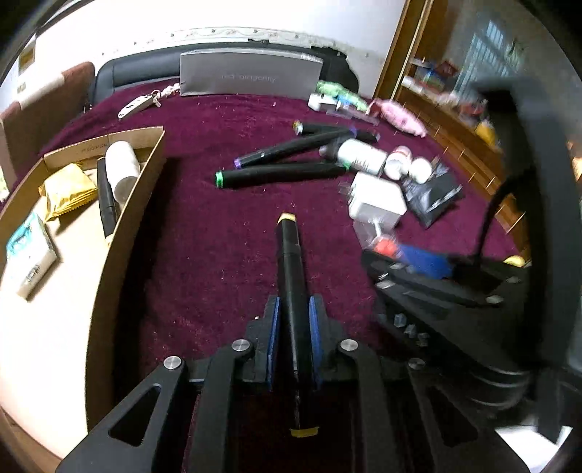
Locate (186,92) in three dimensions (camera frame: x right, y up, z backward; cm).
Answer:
(-21.0, 30.8, -33.0)

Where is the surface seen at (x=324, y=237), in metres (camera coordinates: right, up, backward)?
(0.026, 0.007, -0.176)

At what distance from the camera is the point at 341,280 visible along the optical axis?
0.15m

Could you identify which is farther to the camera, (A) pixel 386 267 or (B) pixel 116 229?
(A) pixel 386 267

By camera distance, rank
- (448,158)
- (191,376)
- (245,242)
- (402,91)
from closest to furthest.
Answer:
(191,376) < (245,242) < (448,158) < (402,91)

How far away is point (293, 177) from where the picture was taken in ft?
0.70

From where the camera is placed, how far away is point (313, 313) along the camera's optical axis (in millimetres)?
101

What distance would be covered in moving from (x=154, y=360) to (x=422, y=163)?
1.138 ft

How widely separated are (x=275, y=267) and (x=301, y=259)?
1.9cm

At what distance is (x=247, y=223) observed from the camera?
0.557 ft

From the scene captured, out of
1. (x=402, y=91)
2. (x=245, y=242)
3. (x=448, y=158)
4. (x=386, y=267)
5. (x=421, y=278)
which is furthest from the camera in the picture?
(x=402, y=91)

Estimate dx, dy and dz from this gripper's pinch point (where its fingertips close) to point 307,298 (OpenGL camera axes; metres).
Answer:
(0.009, 0.006, 0.008)

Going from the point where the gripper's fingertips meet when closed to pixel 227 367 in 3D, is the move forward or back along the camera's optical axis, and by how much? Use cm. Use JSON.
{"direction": "back", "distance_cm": 6.6}

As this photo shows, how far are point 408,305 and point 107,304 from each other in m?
0.15

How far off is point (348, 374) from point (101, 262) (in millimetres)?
168

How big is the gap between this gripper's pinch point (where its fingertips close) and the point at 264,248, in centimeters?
4.8

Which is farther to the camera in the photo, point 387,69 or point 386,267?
point 387,69

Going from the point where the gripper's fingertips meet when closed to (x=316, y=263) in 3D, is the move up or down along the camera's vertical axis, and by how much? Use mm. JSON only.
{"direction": "up", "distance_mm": 23}

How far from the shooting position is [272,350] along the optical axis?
7.7cm

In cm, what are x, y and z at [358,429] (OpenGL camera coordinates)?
(1.7, -4.8, -4.2)

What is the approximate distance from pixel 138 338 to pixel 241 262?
0.08 metres

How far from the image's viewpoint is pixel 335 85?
498mm

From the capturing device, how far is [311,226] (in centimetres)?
18.1

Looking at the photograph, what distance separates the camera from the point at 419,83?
2.780 feet

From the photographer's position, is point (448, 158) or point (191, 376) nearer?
point (191, 376)

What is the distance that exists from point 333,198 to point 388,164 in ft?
0.36

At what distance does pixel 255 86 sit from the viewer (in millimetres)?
357
